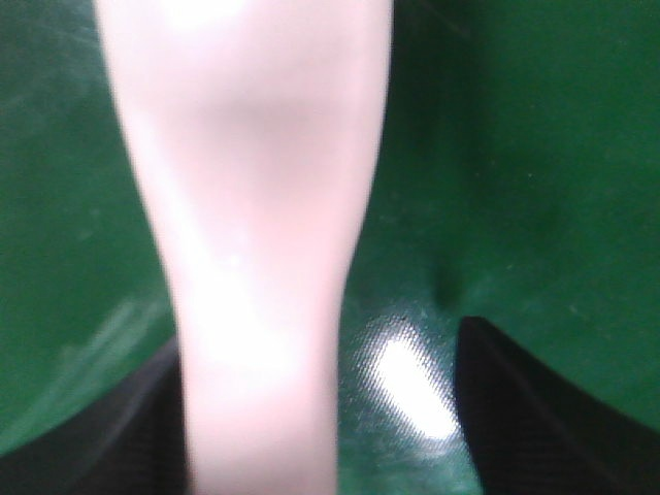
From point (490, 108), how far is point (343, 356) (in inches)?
3.21

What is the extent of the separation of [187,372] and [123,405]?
1.3 centimetres

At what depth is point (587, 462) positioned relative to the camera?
0.069m

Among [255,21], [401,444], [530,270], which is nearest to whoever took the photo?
[255,21]

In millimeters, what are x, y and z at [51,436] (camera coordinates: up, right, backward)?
(-31, -42, -76)

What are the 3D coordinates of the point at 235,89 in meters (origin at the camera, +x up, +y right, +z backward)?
(0.021, -0.014, -0.076)

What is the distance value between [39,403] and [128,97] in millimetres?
126

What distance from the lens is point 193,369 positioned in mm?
93

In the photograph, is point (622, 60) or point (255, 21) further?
point (622, 60)

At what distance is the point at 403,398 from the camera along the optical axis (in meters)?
0.158

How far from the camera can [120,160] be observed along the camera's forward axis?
0.439ft

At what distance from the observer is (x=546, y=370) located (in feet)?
0.312

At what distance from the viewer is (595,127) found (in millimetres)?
127

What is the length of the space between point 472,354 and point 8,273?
0.130 m

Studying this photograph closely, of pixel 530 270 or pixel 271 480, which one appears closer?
pixel 271 480

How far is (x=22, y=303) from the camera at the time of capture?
151 mm

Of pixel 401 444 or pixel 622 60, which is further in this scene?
pixel 401 444

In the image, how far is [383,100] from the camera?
0.119 m

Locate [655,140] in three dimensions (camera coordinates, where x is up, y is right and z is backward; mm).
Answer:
(22, 81, -127)

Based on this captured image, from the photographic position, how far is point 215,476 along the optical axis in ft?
0.295

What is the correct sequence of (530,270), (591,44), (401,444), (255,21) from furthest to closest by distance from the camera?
(401,444) > (530,270) > (591,44) > (255,21)

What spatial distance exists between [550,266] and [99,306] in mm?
130
